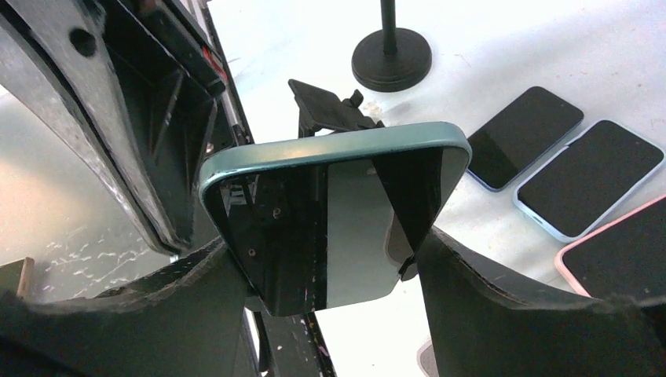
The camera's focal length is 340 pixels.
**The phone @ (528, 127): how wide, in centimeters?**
7.1 cm

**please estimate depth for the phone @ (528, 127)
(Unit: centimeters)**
39.1 cm

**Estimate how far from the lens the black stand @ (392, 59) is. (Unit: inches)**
18.3 in

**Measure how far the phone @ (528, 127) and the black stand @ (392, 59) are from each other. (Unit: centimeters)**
19.6 cm

